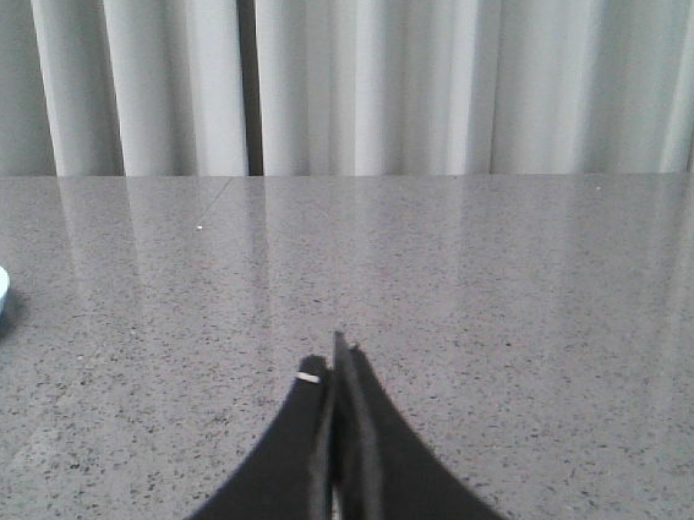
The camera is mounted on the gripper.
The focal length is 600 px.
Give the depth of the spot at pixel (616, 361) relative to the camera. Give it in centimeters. The camera is 33.8 cm from the spot at pixel (616, 361).
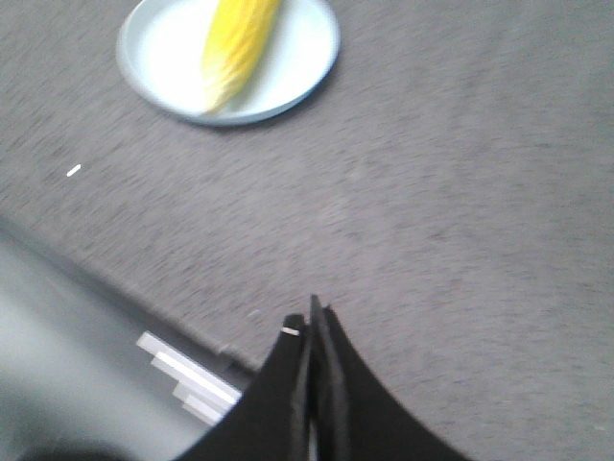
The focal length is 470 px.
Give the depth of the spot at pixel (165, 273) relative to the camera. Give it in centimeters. The camera is 31.8 cm from the spot at pixel (165, 273).
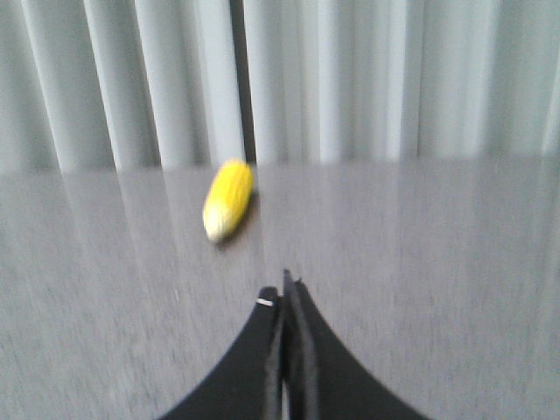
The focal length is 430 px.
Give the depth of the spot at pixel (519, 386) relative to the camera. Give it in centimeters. The camera is 27.1 cm from the spot at pixel (519, 386).
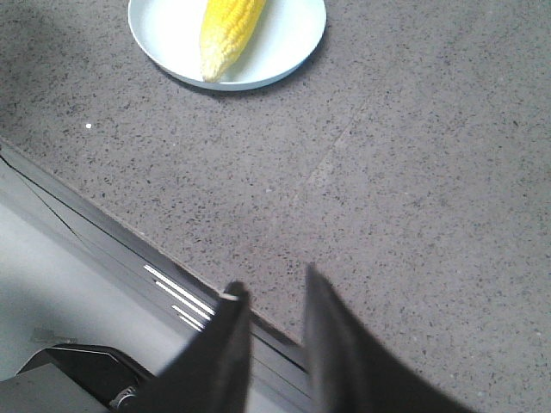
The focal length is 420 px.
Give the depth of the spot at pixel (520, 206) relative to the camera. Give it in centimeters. The camera is 34.9 cm from the spot at pixel (520, 206).
